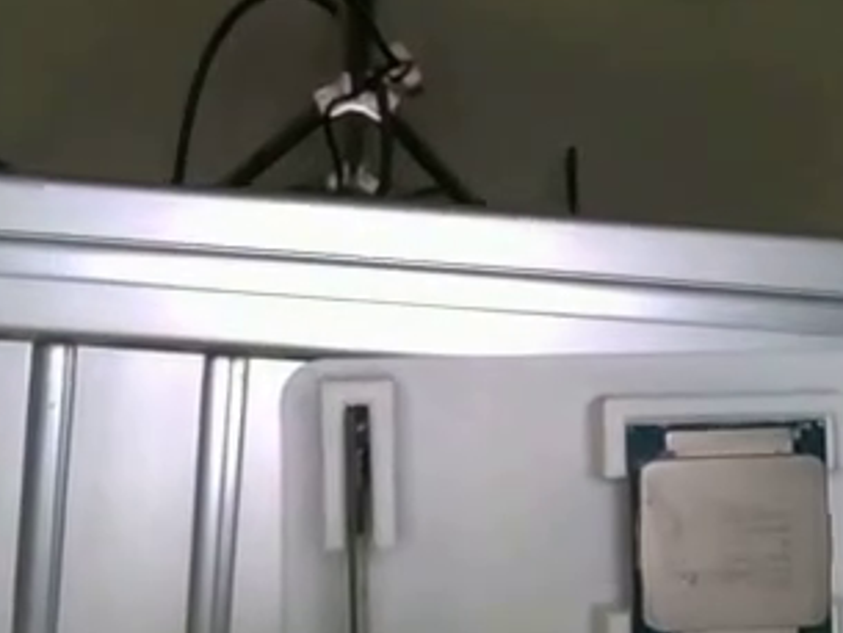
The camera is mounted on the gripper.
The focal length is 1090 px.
<question>Tell me how wide the square silver processor chip is. Report lengths in cm.</question>
<answer>4.2 centimetres</answer>
<question>What's the distance to the square silver processor chip from the camera position in cm?</question>
<answer>23.7 centimetres</answer>
